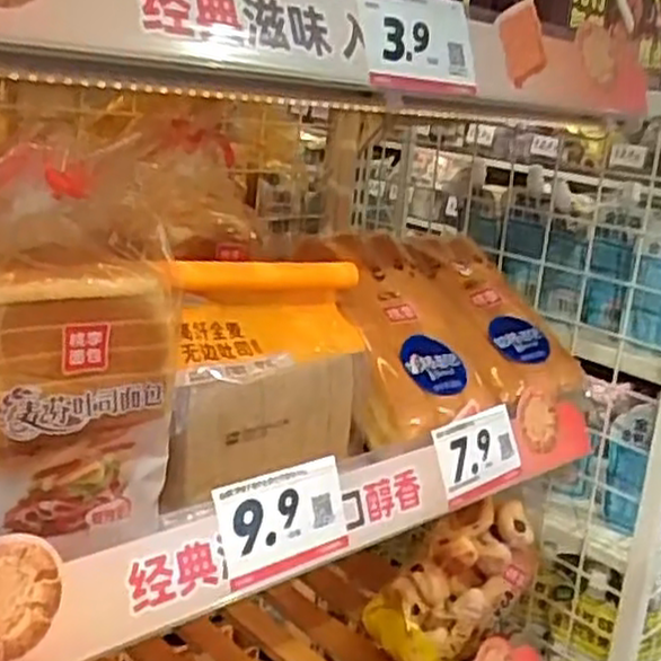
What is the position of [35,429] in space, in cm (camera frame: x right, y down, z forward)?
(-14.8, 5.0, 42.9)

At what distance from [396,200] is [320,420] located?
39.1 cm

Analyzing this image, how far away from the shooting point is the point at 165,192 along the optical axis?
66.9 centimetres

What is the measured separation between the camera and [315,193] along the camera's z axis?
928mm

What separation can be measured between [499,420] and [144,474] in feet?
0.961

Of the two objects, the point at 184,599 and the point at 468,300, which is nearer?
the point at 184,599

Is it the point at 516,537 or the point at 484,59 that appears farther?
the point at 516,537

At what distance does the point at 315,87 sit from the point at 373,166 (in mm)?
471

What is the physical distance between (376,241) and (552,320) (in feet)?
0.665

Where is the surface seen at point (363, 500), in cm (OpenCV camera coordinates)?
(2.2, 11.3, 56.1)

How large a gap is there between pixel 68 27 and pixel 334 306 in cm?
35.0

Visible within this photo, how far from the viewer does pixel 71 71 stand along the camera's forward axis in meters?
0.363

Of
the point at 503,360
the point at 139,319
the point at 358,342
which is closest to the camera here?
the point at 139,319

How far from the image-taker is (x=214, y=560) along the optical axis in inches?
19.10

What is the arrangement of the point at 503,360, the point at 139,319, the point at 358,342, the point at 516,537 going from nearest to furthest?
the point at 139,319, the point at 358,342, the point at 503,360, the point at 516,537

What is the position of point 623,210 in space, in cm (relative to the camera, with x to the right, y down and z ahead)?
(27.2, -11.2, 77.1)

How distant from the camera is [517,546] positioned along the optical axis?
0.804 meters

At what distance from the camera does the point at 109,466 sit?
1.582 feet

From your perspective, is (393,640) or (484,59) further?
(393,640)

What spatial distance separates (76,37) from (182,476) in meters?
0.306

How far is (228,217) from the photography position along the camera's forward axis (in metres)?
0.678

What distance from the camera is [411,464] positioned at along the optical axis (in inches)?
23.36

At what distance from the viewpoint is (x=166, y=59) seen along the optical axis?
371mm
